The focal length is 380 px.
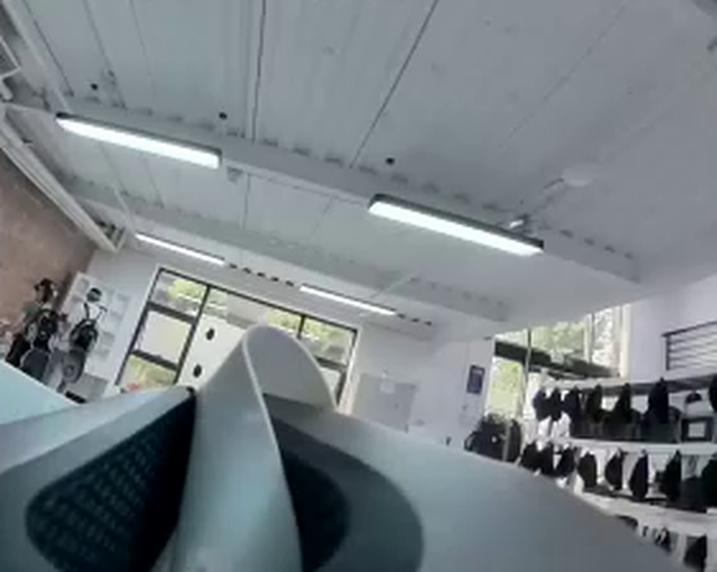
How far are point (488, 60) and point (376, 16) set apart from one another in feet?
1.865

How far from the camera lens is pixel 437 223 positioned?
2.527m

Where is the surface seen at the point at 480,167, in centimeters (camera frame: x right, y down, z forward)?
(80.8, -72.2, 251.8)

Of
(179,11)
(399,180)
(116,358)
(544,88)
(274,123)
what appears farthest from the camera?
(116,358)

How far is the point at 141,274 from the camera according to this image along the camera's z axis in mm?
5138

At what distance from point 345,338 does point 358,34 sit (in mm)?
5031

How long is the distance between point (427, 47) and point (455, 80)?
0.250m

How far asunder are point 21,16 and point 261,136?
179.3cm

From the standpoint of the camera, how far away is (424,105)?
2.056 m

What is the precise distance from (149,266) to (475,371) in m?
5.468

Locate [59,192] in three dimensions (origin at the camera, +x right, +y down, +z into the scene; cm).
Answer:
(-319.6, -94.5, 326.5)

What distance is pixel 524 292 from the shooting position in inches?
181.94

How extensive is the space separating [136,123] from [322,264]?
8.864 ft

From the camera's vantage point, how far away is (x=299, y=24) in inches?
62.15

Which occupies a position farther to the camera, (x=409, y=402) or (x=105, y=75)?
(x=409, y=402)

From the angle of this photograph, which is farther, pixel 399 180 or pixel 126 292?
pixel 126 292

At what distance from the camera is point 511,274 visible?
13.606 ft

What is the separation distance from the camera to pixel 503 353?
7.047 m

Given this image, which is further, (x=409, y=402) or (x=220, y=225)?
(x=409, y=402)

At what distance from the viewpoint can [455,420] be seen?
257.90 inches

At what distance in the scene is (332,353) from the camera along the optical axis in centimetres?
614.3

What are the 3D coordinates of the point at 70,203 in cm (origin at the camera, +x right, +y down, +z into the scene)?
(-324.1, -87.5, 350.5)

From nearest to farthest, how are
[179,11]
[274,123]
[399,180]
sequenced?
1. [179,11]
2. [274,123]
3. [399,180]
